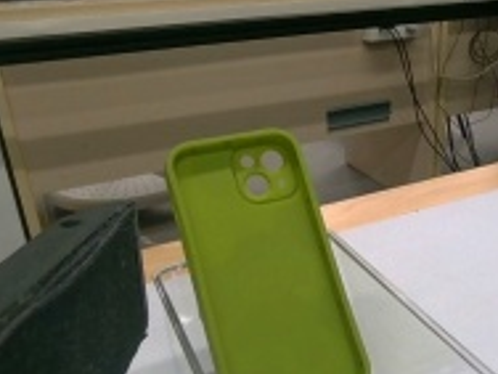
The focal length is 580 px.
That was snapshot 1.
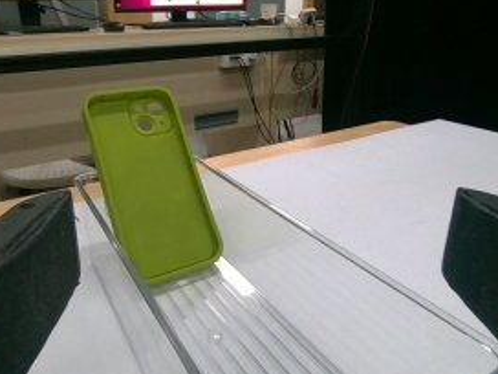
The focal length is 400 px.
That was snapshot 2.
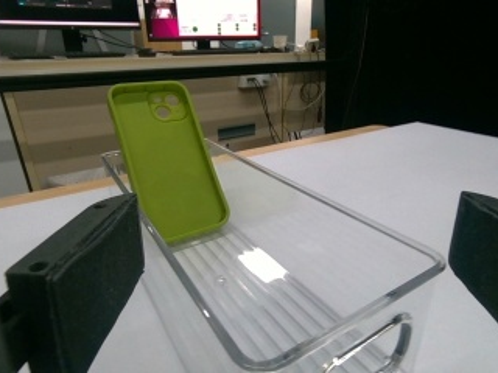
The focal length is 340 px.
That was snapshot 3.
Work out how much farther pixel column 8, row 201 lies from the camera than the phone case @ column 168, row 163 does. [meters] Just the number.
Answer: 0.13
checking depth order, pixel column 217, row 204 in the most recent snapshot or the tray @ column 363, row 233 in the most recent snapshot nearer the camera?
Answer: tray @ column 363, row 233 in the most recent snapshot
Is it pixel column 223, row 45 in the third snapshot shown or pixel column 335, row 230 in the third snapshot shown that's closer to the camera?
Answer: pixel column 335, row 230 in the third snapshot shown
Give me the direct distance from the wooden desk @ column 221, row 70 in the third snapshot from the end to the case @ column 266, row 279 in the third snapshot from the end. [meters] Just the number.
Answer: 1.22
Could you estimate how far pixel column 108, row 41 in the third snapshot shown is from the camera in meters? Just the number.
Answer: 1.91
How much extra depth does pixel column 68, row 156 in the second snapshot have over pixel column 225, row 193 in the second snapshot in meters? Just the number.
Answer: 1.11
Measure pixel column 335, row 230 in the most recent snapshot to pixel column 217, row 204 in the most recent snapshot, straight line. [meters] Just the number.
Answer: 0.15
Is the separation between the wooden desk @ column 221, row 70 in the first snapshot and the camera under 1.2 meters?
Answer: no
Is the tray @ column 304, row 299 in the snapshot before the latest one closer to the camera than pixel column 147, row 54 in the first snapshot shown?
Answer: yes
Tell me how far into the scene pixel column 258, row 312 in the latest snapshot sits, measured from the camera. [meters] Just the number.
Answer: 0.22
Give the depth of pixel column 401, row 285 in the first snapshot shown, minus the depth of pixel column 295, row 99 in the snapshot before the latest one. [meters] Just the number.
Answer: -1.46
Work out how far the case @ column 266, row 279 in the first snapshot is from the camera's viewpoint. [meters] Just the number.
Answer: 0.31
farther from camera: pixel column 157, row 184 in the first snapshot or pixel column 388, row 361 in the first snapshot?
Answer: pixel column 157, row 184 in the first snapshot
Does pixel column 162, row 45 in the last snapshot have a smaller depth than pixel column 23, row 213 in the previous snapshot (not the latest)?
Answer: no
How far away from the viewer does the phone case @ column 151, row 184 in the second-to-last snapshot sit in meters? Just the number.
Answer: 0.31
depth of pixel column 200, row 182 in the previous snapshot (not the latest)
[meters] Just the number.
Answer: 0.32
